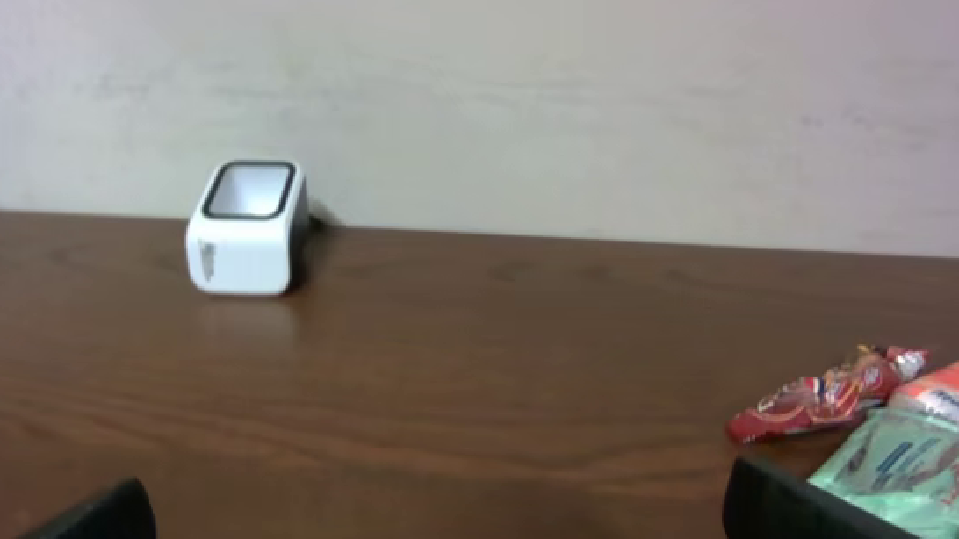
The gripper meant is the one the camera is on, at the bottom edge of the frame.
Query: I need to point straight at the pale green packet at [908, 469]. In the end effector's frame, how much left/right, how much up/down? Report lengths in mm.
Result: Right: 241 millimeters, down: 118 millimeters
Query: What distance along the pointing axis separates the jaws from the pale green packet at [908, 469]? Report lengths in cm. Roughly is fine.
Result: About 15 centimeters
